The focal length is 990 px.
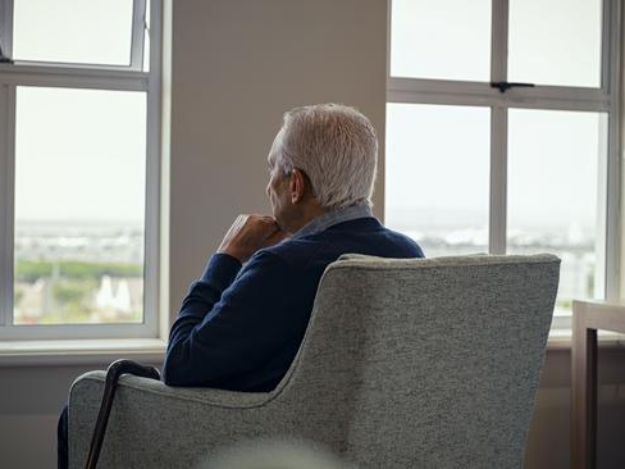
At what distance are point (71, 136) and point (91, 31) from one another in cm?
39

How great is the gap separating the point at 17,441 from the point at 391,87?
188cm

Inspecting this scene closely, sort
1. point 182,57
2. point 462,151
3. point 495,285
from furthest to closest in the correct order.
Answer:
point 462,151 → point 182,57 → point 495,285

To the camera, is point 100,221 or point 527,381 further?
point 100,221

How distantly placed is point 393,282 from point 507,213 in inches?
93.8

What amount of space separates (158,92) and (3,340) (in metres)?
1.03

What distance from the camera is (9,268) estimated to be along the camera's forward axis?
11.2 ft

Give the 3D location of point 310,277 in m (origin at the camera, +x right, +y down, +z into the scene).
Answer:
(0.00, 0.08, 1.89)

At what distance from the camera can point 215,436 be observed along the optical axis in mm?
1901

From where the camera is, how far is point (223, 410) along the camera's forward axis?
1887 mm

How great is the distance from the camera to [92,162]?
351 cm

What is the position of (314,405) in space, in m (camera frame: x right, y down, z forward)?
(0.00, 0.31, 1.77)

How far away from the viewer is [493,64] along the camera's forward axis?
13.0 feet

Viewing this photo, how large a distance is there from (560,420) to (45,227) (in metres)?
2.06

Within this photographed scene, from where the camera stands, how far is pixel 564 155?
4084 mm

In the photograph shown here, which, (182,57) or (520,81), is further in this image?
(520,81)

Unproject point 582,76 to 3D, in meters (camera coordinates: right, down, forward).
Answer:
(1.11, -0.65, 4.09)

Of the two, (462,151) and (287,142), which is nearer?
(287,142)

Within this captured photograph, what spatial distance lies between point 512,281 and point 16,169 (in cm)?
213

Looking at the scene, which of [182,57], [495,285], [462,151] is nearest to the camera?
[495,285]

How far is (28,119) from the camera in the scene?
3.45m

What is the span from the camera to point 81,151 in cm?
351

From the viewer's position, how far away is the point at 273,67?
343 centimetres
